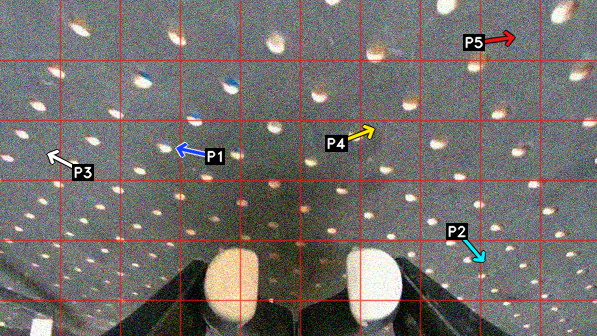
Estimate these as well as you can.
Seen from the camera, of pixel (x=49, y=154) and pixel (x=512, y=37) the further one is pixel (x=49, y=154).
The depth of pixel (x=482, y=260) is 14 centimetres.
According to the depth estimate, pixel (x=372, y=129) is 9 centimetres from the camera.
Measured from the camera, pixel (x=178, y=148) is 11 centimetres away.
